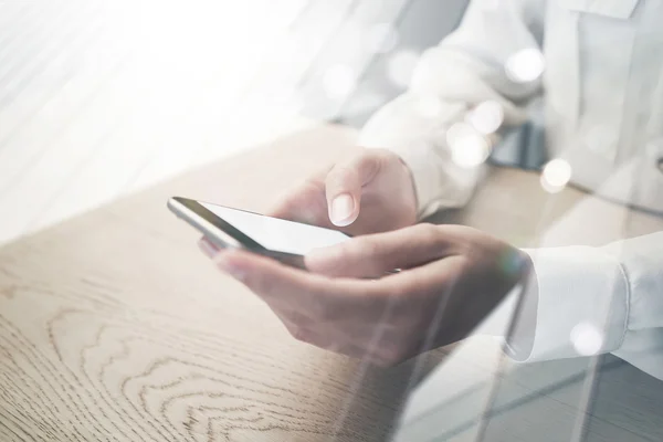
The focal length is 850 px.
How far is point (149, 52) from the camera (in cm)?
80.4
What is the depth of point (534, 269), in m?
0.577
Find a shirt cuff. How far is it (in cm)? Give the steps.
Location: (576, 303)
Opposite edges: (560, 357), (590, 248)
Size in the image = √((590 − 560)² + (357 − 248)²) = 113 px
Actual size ≈ 7.5 cm
Depth = focal length × actual size / size in the image = 850 × 7.5 / 113 = 56.4 cm
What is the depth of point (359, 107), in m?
0.791
